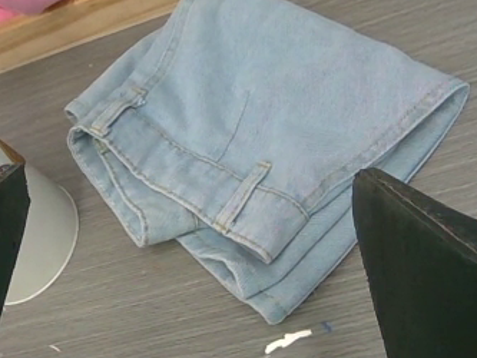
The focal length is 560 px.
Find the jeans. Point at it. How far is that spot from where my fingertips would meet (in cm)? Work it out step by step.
Where the fingertips would meet: at (187, 178), depth ≈ 14.9 cm
Jeans: at (224, 139), depth ≈ 42.6 cm
Forward = object depth − fingertip depth = 42.6 − 14.9 = 27.7 cm
Right of the fingertips ≈ 2.4 cm
Down from the fingertips ≈ 0.4 cm
Straight-line distance = √(forward² + right² + down²) = √(27.7² + 2.4² + 0.4²) = 27.8 cm
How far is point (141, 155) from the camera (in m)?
0.426
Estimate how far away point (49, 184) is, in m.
0.439
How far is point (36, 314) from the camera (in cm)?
42.5
